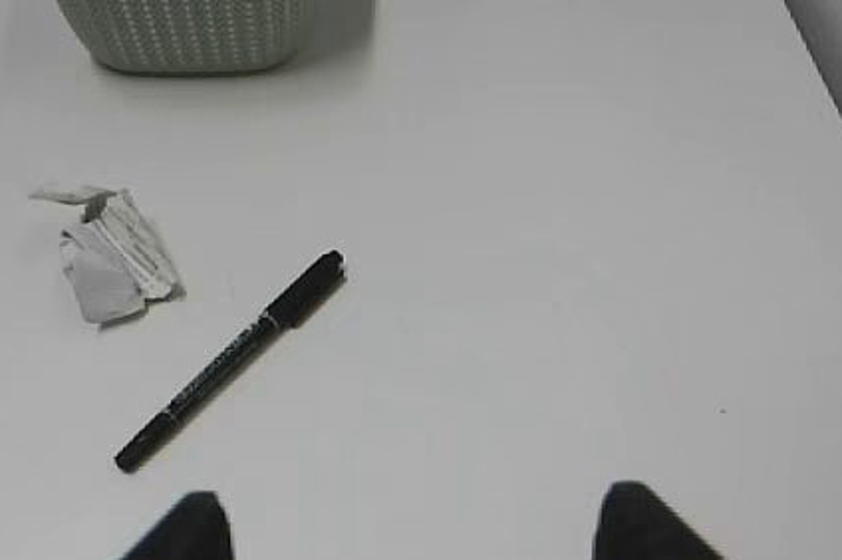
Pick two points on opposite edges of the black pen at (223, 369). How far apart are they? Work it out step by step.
True size: about 13.4 cm
Edge pixels: (119, 467), (342, 260)
Size in the image = sqrt((342 - 119)^2 + (467 - 260)^2) = 304 px
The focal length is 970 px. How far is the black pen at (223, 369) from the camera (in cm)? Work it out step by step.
Distance = focal length * true size / size in the image = 970 * 13.4 / 304 = 42.8 cm
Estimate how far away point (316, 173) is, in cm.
49.3
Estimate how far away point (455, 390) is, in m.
0.412
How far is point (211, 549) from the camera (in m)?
0.106
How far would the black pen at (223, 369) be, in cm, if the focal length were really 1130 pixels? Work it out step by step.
Distance = focal length * true size / size in the image = 1130 * 13.4 / 304 = 49.8 cm
